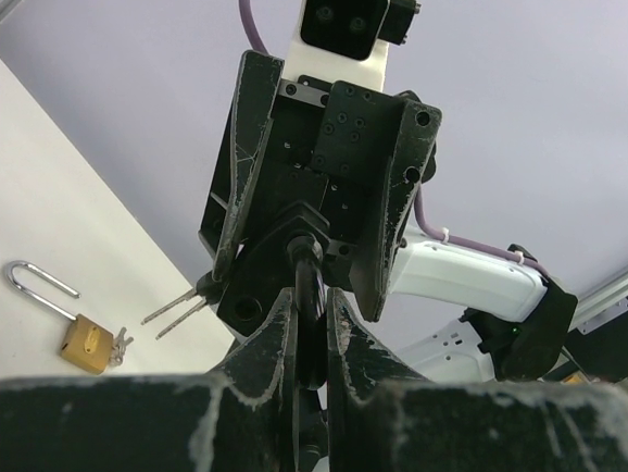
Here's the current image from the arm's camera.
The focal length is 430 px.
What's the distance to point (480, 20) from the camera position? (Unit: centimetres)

67.6 centimetres.

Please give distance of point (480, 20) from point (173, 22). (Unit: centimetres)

50.1 centimetres.

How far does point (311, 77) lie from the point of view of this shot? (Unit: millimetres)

230 millimetres.

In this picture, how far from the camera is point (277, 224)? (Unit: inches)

8.0 inches.

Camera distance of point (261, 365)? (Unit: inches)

3.2 inches.

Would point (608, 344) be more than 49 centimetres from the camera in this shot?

Yep.

